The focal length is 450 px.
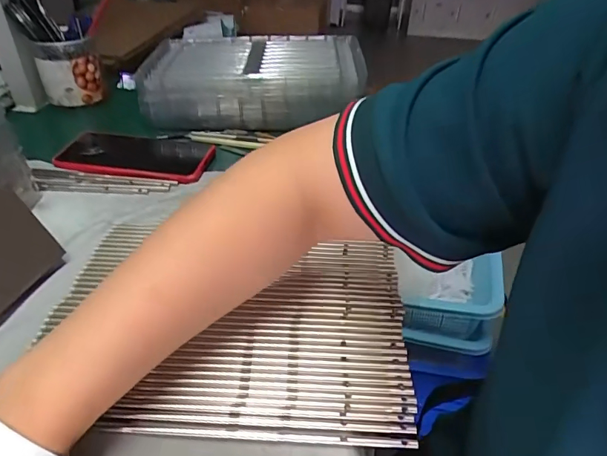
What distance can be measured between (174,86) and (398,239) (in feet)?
1.278

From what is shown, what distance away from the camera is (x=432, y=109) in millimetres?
223

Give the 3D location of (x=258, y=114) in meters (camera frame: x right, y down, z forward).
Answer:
(-0.055, -0.140, 0.557)

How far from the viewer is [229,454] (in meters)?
0.254

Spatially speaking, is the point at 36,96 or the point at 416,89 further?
the point at 36,96

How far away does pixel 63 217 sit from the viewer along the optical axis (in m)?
0.419

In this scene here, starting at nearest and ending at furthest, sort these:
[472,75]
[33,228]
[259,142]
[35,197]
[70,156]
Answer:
1. [472,75]
2. [33,228]
3. [35,197]
4. [259,142]
5. [70,156]

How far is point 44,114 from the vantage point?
58.7cm

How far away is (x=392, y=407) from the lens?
276 mm

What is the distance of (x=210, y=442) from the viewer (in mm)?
259

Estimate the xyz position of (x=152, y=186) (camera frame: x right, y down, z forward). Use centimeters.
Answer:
(-15.5, -4.2, 46.2)

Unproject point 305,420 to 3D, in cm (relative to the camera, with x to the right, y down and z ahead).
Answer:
(0.1, 11.5, 26.8)

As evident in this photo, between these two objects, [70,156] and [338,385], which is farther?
[70,156]

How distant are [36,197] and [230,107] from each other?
9.31 inches

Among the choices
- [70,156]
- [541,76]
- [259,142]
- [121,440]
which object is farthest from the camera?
[70,156]

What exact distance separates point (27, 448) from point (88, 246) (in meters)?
0.206

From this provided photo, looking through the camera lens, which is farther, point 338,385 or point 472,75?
point 338,385

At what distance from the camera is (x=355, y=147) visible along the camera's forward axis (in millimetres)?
244

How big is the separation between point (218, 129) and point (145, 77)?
0.104 meters

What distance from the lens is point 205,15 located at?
4.060ft

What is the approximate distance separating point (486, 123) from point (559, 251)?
0.210ft

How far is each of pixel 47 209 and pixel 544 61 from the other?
0.423m

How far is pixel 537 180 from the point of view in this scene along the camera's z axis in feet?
0.628
